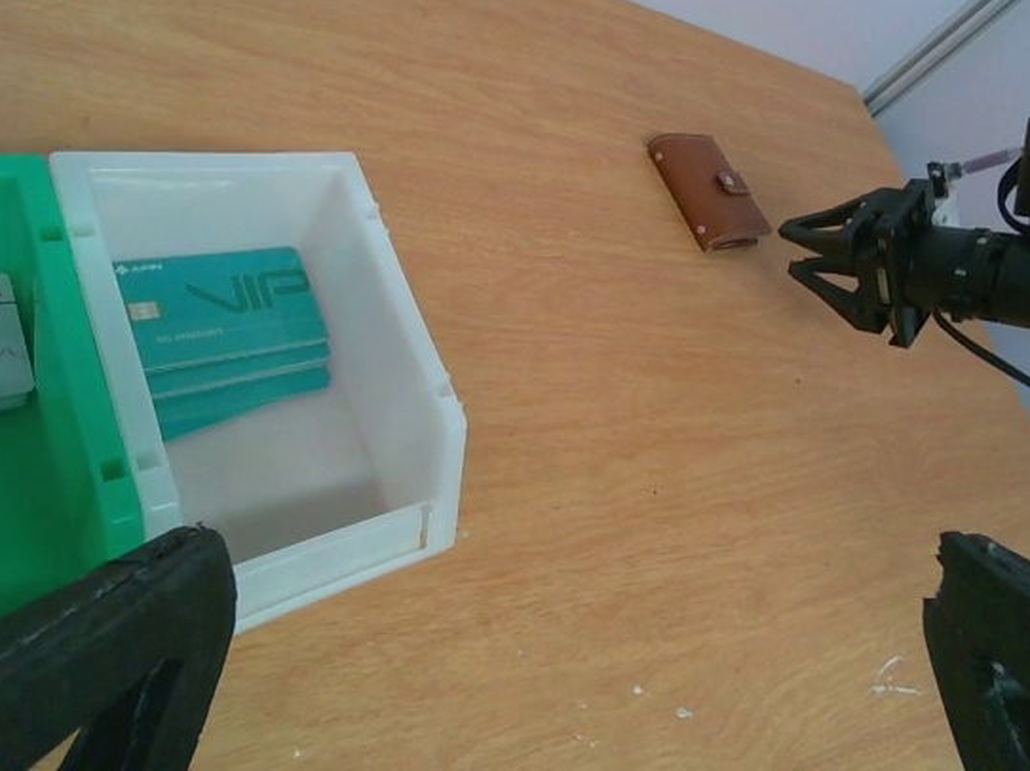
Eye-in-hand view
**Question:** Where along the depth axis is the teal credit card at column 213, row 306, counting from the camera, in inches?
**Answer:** 13.3 in

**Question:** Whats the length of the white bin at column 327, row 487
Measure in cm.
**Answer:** 18.3 cm

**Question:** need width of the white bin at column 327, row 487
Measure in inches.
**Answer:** 4.6 in

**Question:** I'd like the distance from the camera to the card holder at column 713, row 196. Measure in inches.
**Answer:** 23.6 in

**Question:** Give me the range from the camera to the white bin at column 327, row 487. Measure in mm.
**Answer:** 341 mm

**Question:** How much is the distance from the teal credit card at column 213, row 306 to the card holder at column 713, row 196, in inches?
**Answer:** 15.4 in

